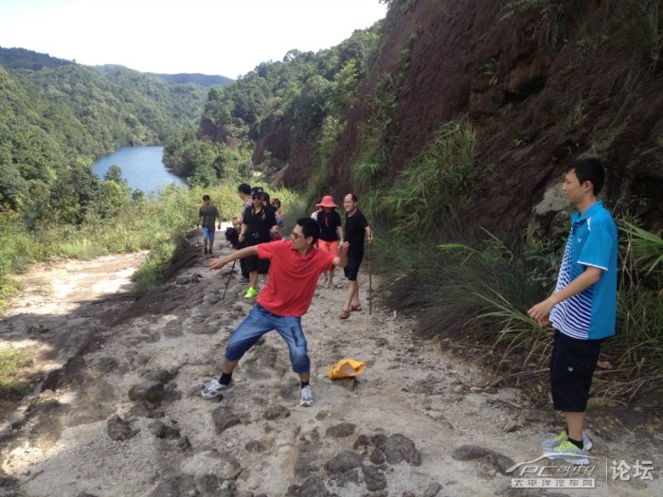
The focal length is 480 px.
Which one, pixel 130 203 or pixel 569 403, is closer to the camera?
pixel 569 403

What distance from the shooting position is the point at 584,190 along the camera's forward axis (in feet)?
8.52

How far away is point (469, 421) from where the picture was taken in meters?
3.57

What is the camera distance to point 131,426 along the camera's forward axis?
3.81 meters

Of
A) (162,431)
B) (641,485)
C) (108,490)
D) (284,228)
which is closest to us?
(641,485)

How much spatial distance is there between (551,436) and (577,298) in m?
1.16

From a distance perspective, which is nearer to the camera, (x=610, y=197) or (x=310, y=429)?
(x=310, y=429)

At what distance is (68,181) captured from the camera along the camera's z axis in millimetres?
27031

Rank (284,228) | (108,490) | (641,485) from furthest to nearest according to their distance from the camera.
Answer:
(284,228)
(108,490)
(641,485)

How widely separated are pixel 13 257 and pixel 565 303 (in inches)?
606

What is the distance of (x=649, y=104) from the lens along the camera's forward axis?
15.3 feet

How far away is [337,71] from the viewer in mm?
30031

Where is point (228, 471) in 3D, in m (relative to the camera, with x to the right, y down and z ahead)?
(-0.68, 1.47, 3.18)

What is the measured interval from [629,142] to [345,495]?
163 inches

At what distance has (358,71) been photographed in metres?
17.8

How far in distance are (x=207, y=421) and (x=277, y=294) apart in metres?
1.17

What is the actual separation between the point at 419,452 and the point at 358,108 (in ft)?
38.9

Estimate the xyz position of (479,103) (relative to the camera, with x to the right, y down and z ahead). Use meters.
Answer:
(2.55, -2.49, 8.31)

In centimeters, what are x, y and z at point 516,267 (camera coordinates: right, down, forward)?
(194, 20, 506)

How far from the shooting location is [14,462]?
3480 mm

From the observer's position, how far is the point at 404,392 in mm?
4191

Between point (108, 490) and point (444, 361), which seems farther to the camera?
point (444, 361)

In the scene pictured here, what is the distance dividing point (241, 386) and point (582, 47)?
6001 millimetres
